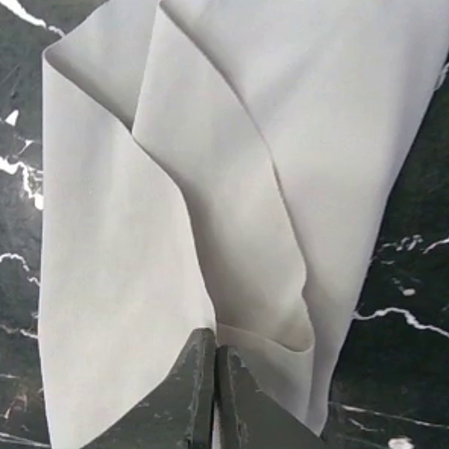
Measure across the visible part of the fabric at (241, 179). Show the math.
True size ≈ 10.0 cm
Edge pixels: (44, 177), (393, 181)
Size in pixels = sqrt((393 - 44)^2 + (181 - 177)^2) = 349 px
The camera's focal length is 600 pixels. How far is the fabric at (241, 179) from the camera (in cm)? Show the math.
Distance from the camera = focal length * true size / size in pixels = 600 * 10.0 / 349 = 17.2 cm
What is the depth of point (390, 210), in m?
0.162
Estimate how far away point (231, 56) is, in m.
0.159
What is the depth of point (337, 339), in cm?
17.1
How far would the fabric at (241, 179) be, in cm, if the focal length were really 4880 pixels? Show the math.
Distance from the camera = focal length * true size / size in pixels = 4880 * 10.0 / 349 = 139.8 cm
